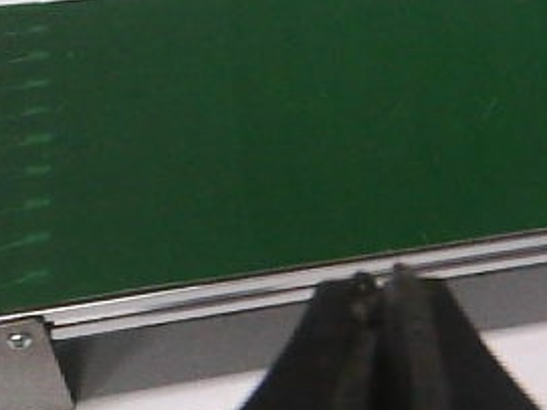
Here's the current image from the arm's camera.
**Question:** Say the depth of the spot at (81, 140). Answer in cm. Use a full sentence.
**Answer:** Measured from the camera, the spot at (81, 140) is 38.3cm away.

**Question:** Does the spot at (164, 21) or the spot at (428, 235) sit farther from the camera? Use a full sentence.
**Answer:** Depth comparison of the spot at (164, 21) and the spot at (428, 235): the farther is the spot at (164, 21).

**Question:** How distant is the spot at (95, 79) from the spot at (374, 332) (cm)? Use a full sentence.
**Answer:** As the crow flies, the spot at (374, 332) to the spot at (95, 79) is 31.3cm.

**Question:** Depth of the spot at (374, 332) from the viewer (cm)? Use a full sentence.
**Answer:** The spot at (374, 332) sits 10.6cm from the camera.

